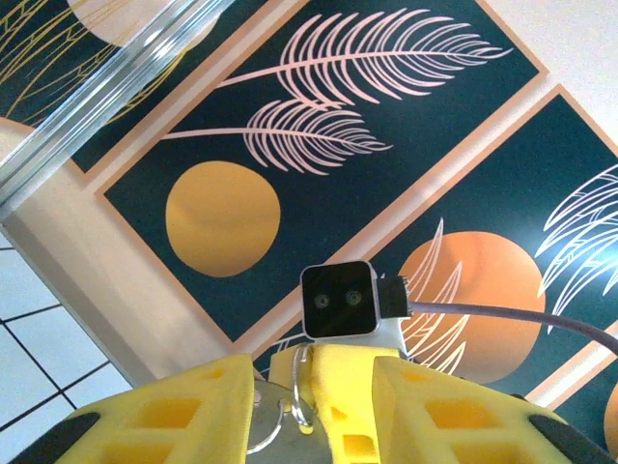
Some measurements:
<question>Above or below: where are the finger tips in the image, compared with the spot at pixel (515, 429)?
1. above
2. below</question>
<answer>1</answer>
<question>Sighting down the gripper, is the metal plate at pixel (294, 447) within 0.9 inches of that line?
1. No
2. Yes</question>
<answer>1</answer>
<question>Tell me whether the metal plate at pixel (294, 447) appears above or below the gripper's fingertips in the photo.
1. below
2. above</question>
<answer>1</answer>
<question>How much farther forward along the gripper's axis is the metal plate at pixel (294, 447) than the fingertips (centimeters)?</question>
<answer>0.9 centimeters</answer>
